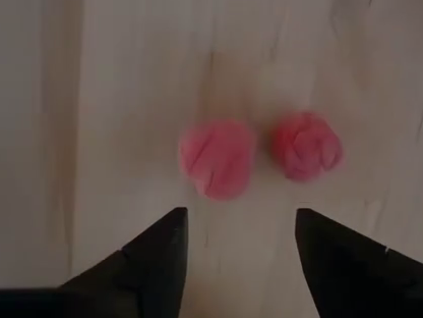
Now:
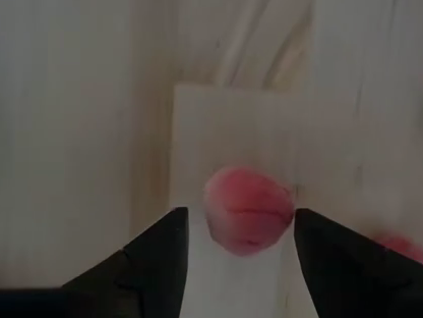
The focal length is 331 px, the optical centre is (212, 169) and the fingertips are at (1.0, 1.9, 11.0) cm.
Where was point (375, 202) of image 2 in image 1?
[283, 80]
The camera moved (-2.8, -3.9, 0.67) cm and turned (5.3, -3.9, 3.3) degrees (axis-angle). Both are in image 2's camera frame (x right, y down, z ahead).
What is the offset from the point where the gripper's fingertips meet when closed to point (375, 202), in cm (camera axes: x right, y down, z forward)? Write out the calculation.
Match in image 1: (283, 80)
Lens distortion: small
Without the rotation = (283, 80) rotated by (-5.3, 3.9, -3.3) degrees = (301, 106)
Disparity in y = 106 - 202 = -96 px
Pixels from centre = 106 - 169 = -63 px
Depth = (focal length * move down - pixels from centre * move ahead) / disparity = (331 * (-3.9) - (-63) * 0.67) / (-96) = (-1290.9 - (-42.21)) / (-96) = -1248.69 / (-96) = 13.0 cm
Right of the camera = (x - centre x) * depth / focal length = (375 - 212) * 13.0 / 331 = 6.4 cm
Down from the camera = (y - centre y) * depth / focal length = (202 - 169) * 13.0 / 331 = 1.3 cm
Offset = (right, down, depth) - fingertips = (6.4, 1.3, 13.0) - (1.0, 1.9, 11.0) = (5.4, -0.6, 2.0) cm
Is that point where the fingertips would close? no
